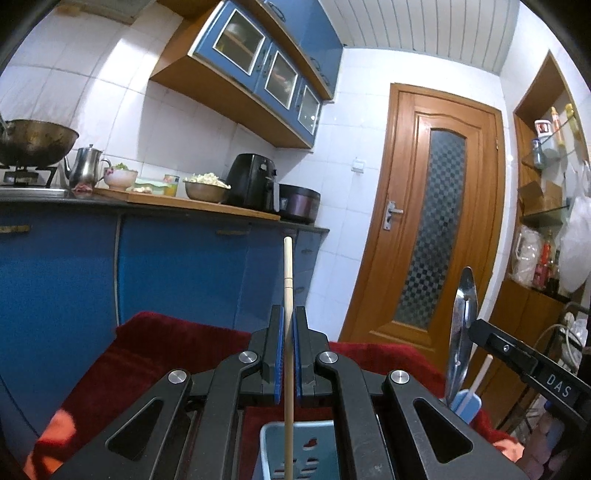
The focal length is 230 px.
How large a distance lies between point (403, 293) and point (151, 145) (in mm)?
1577

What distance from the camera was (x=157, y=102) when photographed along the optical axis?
28.23 inches

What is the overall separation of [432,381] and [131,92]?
1.294 metres

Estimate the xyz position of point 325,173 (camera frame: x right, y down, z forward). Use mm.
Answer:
(237, -531, 1454)

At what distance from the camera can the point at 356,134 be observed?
4.408ft

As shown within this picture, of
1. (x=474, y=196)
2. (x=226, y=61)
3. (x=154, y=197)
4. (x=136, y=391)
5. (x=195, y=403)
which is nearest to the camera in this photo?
(x=195, y=403)

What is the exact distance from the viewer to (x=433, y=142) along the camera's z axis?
1128mm

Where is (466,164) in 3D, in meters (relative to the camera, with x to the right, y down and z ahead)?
(1.103, -0.558, 1.037)

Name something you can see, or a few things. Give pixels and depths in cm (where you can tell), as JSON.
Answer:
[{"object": "blue holder", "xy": [268, 443], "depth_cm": 9.5}, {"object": "chopstick", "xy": [288, 288]}]

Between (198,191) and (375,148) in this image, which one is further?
(375,148)

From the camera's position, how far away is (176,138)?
88.5 centimetres

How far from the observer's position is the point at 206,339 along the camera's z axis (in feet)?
1.094

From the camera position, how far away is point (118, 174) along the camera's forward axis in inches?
19.60

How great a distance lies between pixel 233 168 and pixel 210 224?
565 mm

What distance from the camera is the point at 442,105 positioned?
104.6cm

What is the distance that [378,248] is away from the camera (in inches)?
52.47

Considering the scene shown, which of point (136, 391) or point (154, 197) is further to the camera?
point (154, 197)

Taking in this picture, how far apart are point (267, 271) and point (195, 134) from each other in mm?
779
